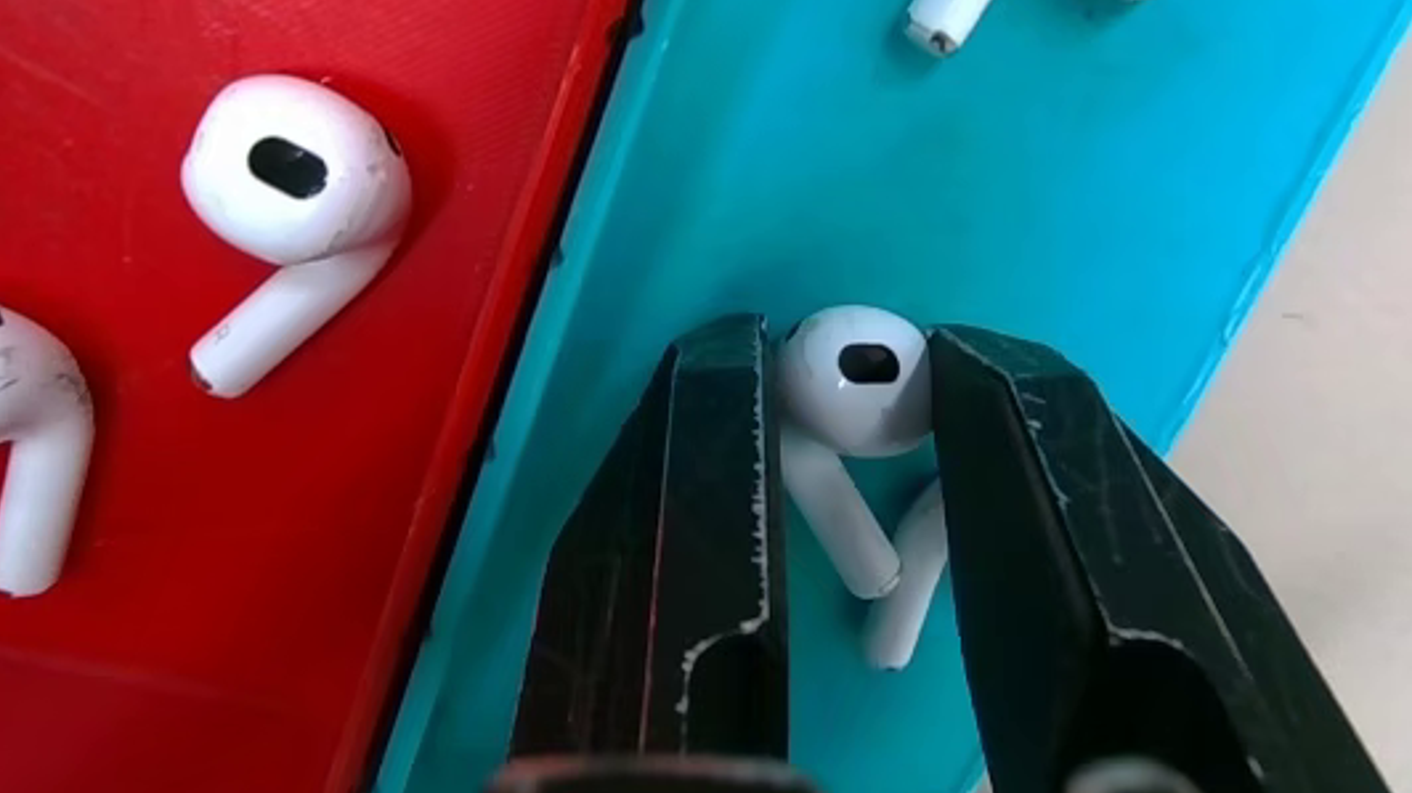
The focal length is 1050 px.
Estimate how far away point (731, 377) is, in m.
0.08
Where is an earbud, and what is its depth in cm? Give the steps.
Location: (293, 171)
Endpoints: (222, 237), (402, 227)
Size in the image = √((402 - 222)² + (237 - 227)²) = 180 px
True size ≈ 1.5 cm
Distance from the camera = focal length × true size / size in the image = 1050 × 1.5 / 180 = 8.8 cm
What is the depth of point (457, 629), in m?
0.11
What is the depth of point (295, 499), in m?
0.11
